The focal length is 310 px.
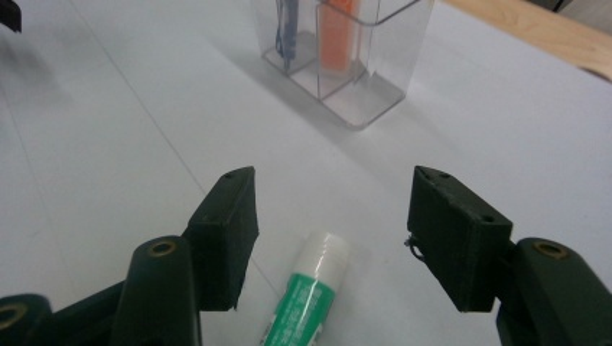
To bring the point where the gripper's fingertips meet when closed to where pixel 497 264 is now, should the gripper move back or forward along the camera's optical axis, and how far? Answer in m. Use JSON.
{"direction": "back", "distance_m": 0.041}

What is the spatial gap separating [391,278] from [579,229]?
0.118m

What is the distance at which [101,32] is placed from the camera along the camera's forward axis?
0.322 metres

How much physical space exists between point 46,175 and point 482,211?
0.911 feet

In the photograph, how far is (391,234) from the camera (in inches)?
7.51

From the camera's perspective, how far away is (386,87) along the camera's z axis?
21.4cm

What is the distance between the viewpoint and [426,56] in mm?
276

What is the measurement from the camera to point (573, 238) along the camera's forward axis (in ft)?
0.603

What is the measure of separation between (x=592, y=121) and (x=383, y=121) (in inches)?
5.97

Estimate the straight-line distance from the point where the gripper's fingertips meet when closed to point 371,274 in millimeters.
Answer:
89

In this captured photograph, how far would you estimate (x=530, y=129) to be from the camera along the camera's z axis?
8.96 inches

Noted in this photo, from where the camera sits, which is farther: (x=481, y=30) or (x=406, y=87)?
(x=481, y=30)

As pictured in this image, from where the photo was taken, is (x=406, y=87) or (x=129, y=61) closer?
(x=406, y=87)

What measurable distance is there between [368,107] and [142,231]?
0.170m

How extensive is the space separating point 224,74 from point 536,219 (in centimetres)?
25.8

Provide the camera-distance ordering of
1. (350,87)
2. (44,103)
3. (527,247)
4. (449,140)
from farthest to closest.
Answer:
(44,103), (449,140), (350,87), (527,247)

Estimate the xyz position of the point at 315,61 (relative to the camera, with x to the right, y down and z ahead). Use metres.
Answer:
(0.007, -0.077, 0.217)

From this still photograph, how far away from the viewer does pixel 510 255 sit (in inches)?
2.75

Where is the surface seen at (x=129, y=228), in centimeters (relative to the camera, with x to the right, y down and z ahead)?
(-11.4, 3.6, 20.2)

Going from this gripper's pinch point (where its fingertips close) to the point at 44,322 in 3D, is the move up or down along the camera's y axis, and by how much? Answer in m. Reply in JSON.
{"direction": "down", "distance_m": 0.019}

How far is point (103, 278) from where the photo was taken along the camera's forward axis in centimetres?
18.5

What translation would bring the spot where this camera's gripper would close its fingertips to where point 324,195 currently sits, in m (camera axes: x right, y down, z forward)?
(0.003, 0.009, 0.095)

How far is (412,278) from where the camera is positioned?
17.6 centimetres

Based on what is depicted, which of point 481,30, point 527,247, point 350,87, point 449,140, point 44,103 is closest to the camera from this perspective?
point 527,247

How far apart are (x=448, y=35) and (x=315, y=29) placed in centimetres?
16.3

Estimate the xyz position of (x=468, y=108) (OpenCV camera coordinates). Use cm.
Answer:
(12.6, -4.9, 24.1)

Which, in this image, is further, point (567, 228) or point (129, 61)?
point (129, 61)
